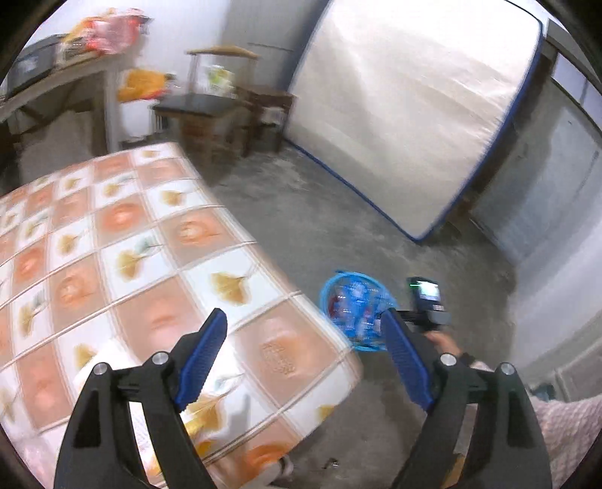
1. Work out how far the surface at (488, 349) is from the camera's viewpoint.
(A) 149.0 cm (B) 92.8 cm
B
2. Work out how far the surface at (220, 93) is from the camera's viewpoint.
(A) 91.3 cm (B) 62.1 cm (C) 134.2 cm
C
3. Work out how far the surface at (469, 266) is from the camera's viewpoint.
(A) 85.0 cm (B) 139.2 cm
B
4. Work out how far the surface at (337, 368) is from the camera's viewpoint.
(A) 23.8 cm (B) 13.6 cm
A
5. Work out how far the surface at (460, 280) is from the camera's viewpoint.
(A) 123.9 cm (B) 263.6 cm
A
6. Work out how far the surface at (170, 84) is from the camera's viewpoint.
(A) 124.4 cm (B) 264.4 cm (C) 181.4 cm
A
